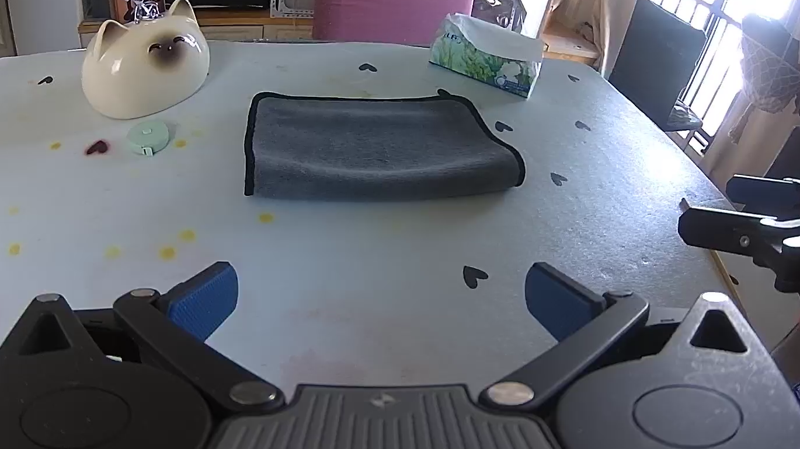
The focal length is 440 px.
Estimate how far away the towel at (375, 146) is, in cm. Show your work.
Physical size ≈ 29.9 cm
Opposite edges: (244, 148), (509, 144)
Size in the image = √((509 − 244)² + (148 − 144)²) = 265 px
Depth = focal length × physical size ÷ size in the image = 440 × 29.9 ÷ 265 = 49.6 cm
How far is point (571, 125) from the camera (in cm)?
63.9
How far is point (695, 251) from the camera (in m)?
0.45
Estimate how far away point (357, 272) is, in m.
0.36
